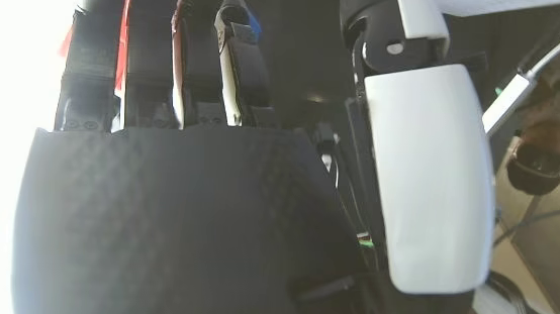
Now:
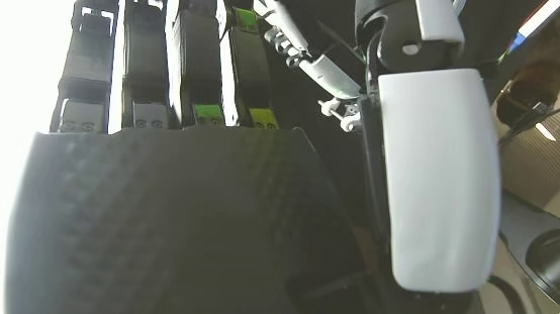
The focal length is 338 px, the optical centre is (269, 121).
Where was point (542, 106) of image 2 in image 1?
[554, 169]
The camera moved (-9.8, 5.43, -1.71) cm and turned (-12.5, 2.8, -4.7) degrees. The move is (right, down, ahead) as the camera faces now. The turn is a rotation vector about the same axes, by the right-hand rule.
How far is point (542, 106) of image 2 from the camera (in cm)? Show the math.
In image 1: (554, 169)
Lens distortion: too large to triangulate
Estimated depth: about 141.0 cm
